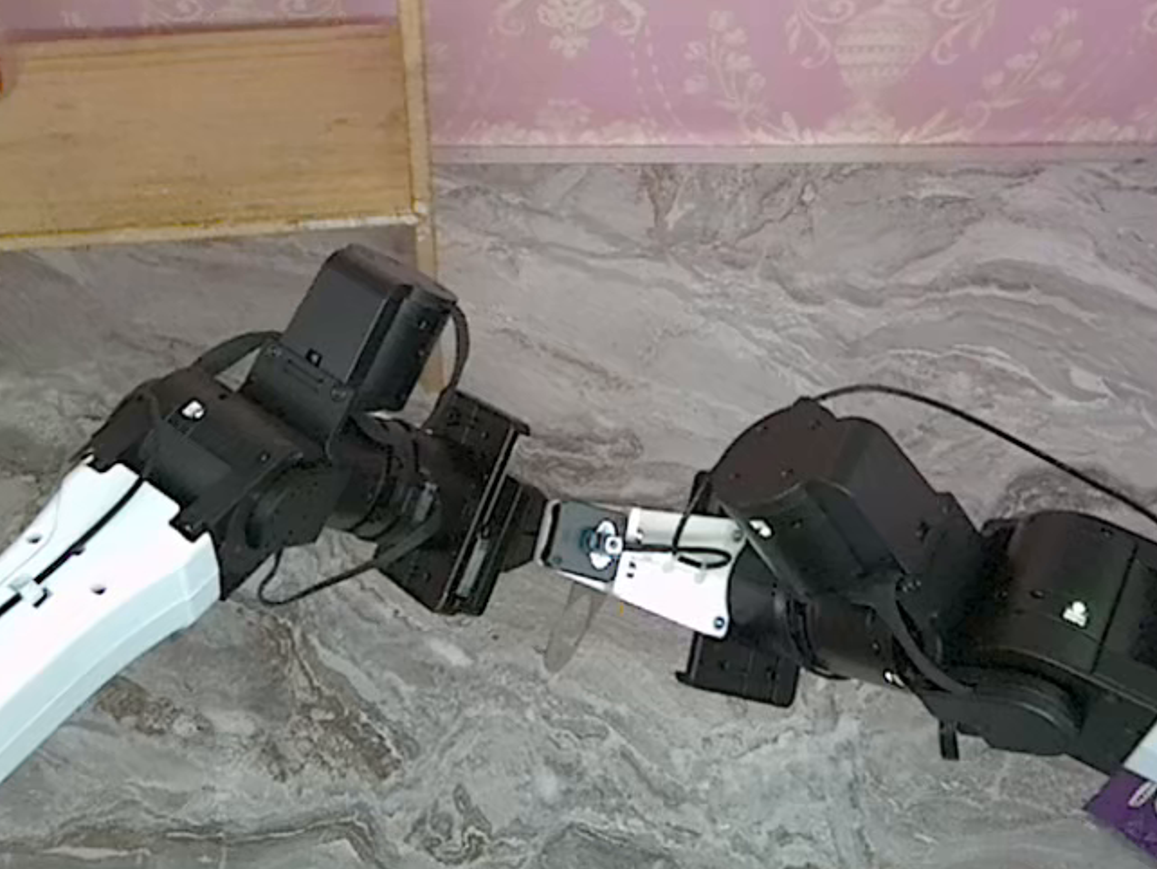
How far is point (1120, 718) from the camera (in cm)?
46.3
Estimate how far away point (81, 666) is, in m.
0.484
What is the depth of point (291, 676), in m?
0.919
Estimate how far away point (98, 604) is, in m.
0.480
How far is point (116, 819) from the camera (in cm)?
85.5
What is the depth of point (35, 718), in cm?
47.5
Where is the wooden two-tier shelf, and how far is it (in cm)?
(94, 6), 115.7 cm
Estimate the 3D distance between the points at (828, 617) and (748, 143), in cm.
77.7
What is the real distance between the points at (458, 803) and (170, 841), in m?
0.184
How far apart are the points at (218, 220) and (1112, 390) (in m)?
0.712
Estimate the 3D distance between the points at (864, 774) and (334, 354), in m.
0.515
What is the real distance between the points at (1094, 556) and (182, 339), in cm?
78.3
